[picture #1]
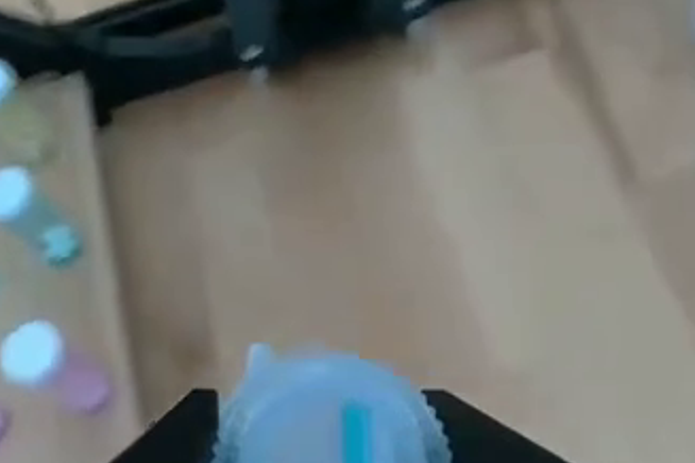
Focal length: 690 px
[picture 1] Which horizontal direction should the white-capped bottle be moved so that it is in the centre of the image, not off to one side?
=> right
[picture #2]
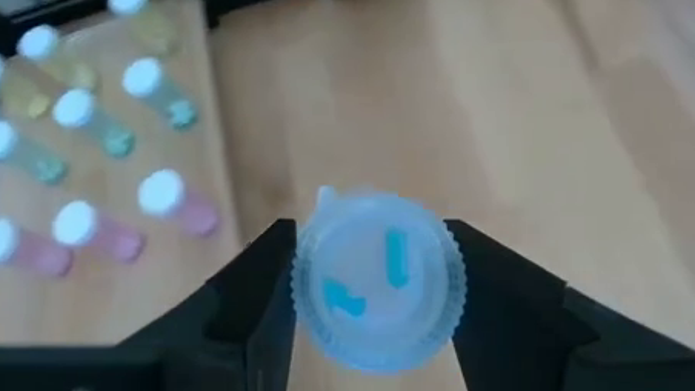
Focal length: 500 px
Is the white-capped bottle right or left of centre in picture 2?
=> left
